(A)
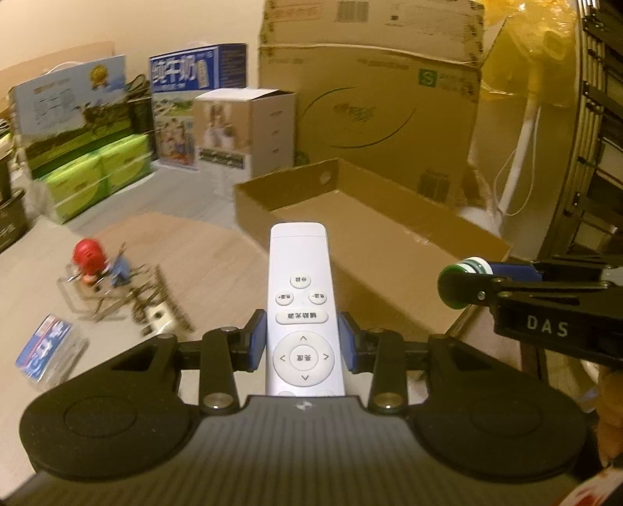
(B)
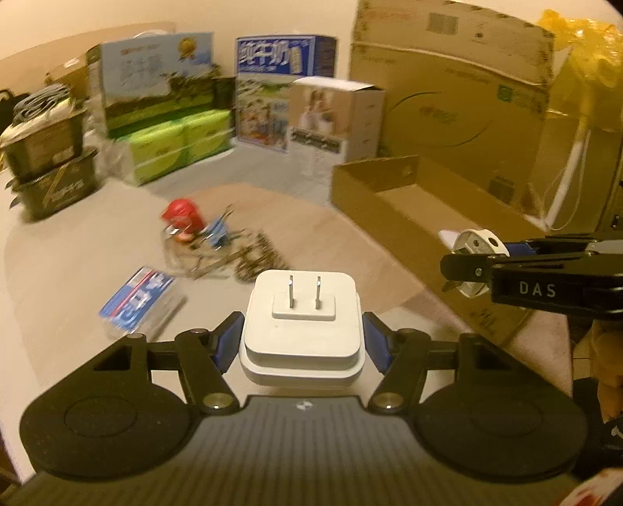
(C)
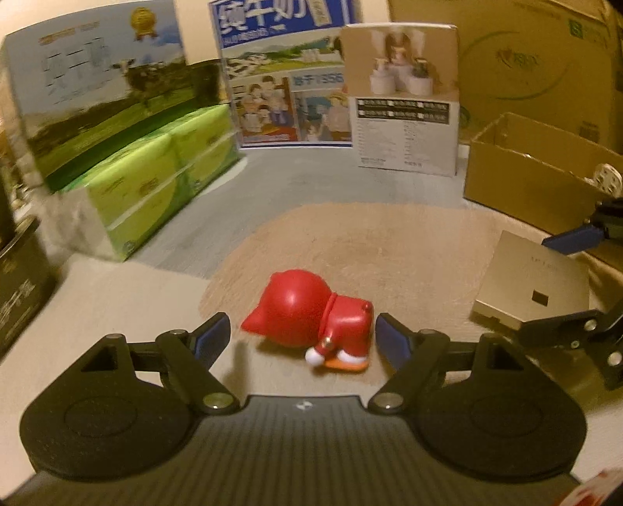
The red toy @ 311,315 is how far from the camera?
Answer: approx. 0.132 m
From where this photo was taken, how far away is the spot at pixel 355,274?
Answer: approx. 0.209 m
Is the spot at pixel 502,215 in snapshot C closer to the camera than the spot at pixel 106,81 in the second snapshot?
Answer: yep
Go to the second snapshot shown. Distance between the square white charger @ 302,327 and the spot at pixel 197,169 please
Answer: approx. 0.517 m
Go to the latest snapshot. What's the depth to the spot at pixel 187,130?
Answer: approx. 0.322 m
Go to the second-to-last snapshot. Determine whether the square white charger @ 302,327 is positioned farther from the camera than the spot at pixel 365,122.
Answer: nope
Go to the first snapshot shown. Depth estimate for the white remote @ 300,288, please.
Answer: approx. 0.157 m
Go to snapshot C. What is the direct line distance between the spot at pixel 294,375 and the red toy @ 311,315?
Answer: approx. 0.046 m
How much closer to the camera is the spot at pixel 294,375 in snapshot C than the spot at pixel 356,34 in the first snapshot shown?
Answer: 0.223 m
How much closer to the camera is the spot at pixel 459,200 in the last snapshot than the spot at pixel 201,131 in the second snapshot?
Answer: 0.291 m
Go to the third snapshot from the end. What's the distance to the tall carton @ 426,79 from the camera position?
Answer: approx. 0.369 m
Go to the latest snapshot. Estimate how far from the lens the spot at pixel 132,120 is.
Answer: approx. 0.298 m
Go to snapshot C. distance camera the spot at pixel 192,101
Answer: approx. 0.387 m
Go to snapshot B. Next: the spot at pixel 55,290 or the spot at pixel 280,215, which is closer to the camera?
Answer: the spot at pixel 55,290
